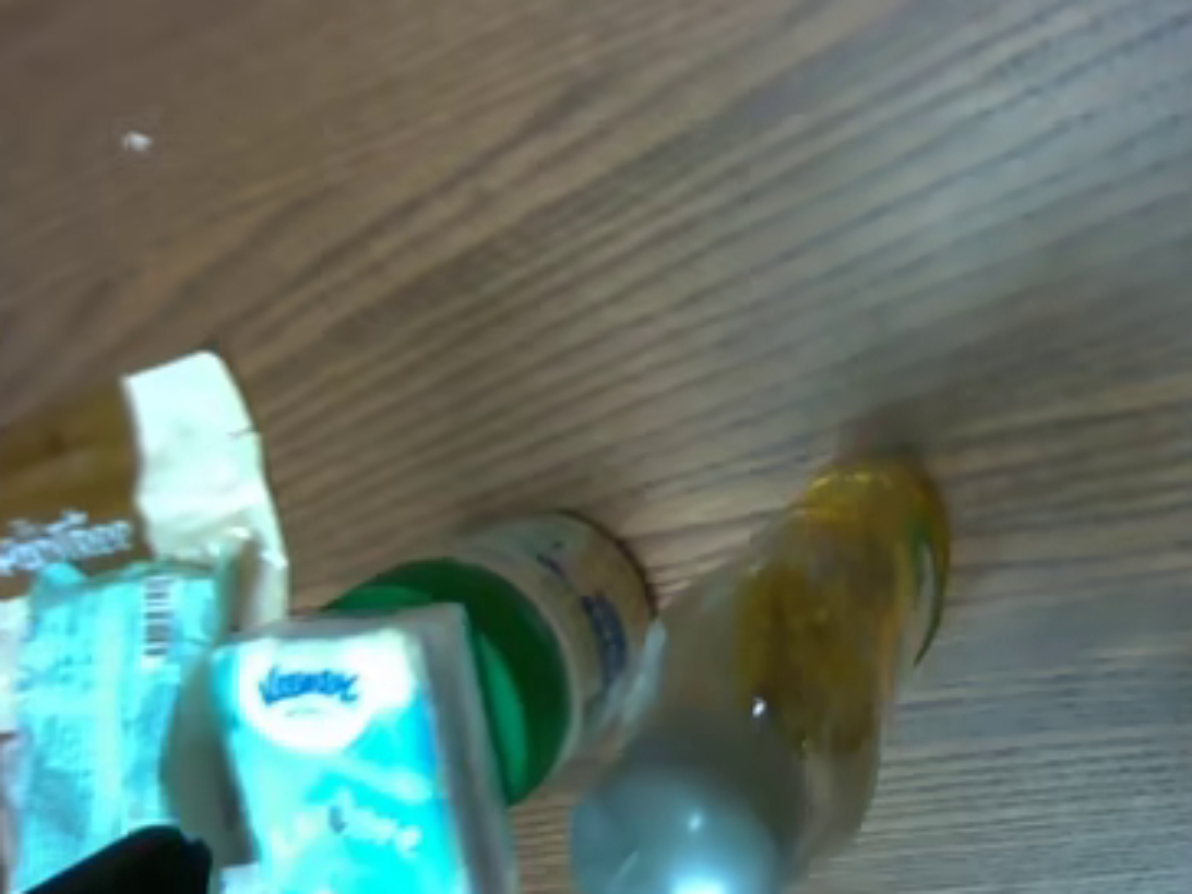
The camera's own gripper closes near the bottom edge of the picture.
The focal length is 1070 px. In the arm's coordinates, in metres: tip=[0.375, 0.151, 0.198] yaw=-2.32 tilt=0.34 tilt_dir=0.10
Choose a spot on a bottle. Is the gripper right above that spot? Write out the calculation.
Bottle: pixel (731, 797)
Going straight down, the gripper lands at: (944, 482)
Error right in the picture ≈ -0.013 m
Error up in the picture ≈ -0.014 m
Picture right, in the arm's axes = (cos(yaw), sin(yaw)) = (cos(-2.32), sin(-2.32)) = (-0.681, -0.732)
Picture up, in the arm's axes = (-sin(yaw), cos(yaw)) = (0.732, -0.681)
Move = error right × picture right + error up × picture up = -0.013 × (-0.681, -0.732) + (-0.014) × (0.732, -0.681) = (-0.001, 0.019) m
Goal = tip + move = (0.375, 0.151) + (-0.001, 0.019) = (0.374, 0.170) m
Length of the move = √((-0.001)² + 0.019²) = 0.019 m
Lined up (within 0.02 m)? 0.019 < 0.02, so yes
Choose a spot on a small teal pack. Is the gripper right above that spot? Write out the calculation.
Small teal pack: pixel (345, 695)
Going straight down, the gripper lands at: (944, 482)
Error right in the picture ≈ -0.112 m
Error up in the picture ≈ -0.031 m
Picture right, in the arm's axes = (cos(yaw), sin(yaw)) = (cos(-2.32), sin(-2.32)) = (-0.681, -0.732)
Picture up, in the arm's axes = (-sin(yaw), cos(yaw)) = (0.732, -0.681)
Move = error right × picture right + error up × picture up = -0.112 × (-0.681, -0.732) + (-0.031) × (0.732, -0.681) = (0.054, 0.103) m
Goal = tip + move = (0.375, 0.151) + (0.054, 0.103) = (0.429, 0.254) m
Length of the move = √(0.054² + 0.103²) = 0.116 m
Lined up (within 0.02 m)? 0.116 ≥ 0.02, so no
